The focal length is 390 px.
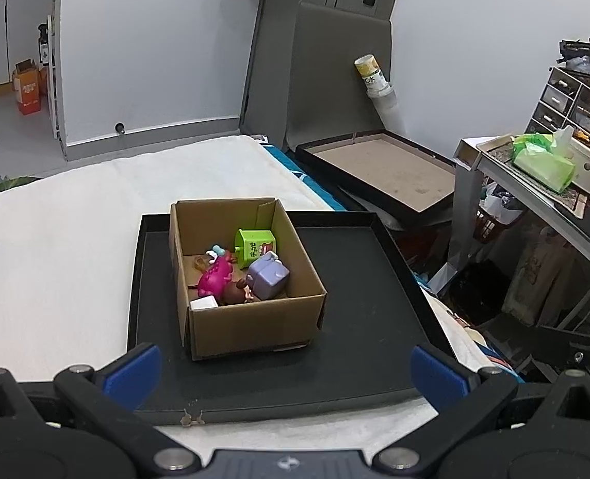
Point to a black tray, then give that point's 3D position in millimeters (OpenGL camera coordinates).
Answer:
[363, 302], at (104, -95, -571)

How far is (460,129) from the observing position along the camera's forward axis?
103.9 centimetres

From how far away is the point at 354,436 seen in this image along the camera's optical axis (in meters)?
0.404

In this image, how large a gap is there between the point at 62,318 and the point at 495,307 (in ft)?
3.241

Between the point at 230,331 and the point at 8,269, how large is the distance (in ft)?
1.271

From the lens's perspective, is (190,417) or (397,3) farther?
(397,3)

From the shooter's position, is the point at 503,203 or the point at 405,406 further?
the point at 503,203

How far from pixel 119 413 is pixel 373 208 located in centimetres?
78.3

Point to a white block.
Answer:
(202, 303)

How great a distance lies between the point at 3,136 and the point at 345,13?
1814mm

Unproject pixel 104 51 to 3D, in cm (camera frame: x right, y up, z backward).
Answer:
(-79.8, 80.9, -134.8)

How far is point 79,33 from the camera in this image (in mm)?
1228

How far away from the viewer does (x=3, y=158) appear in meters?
1.445

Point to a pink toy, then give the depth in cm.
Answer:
(214, 278), 49.8 cm

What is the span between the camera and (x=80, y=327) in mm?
440

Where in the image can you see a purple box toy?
(268, 276)

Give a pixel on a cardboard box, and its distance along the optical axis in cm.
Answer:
(257, 323), 41.5 cm

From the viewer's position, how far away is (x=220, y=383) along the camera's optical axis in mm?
424

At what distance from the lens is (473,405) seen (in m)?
0.074

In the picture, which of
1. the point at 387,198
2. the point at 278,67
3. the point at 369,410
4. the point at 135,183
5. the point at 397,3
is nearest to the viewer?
the point at 369,410

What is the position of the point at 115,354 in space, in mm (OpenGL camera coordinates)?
(-221, -141, -422)

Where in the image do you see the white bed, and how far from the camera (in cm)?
(7, 271), 47.4 cm

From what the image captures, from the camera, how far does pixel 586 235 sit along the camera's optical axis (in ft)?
1.424
